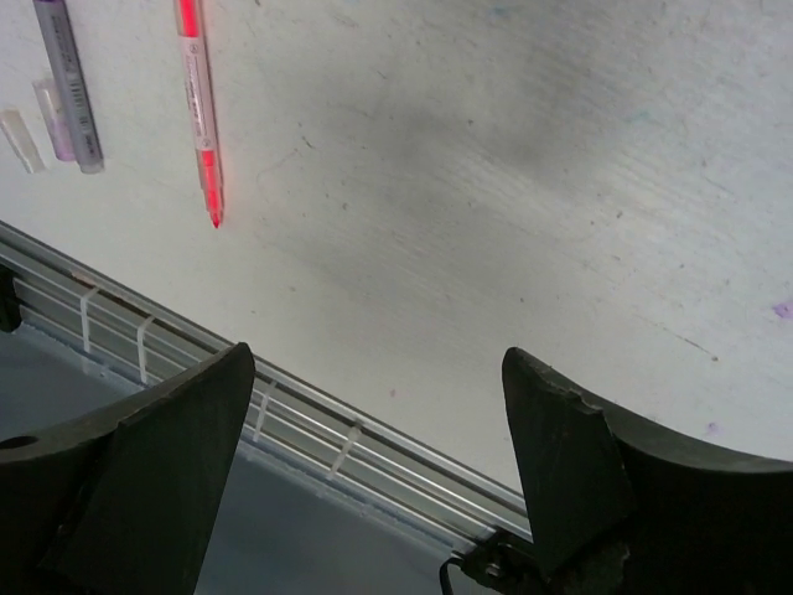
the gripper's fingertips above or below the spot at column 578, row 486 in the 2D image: Above
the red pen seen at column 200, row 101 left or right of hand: Left
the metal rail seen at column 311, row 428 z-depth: 35.4 cm
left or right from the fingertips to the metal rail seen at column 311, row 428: Left
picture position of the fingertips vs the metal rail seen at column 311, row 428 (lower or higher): Higher
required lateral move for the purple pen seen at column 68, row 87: Left
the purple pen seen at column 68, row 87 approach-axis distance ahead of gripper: 14.4 cm
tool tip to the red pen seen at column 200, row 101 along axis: 12.5 cm
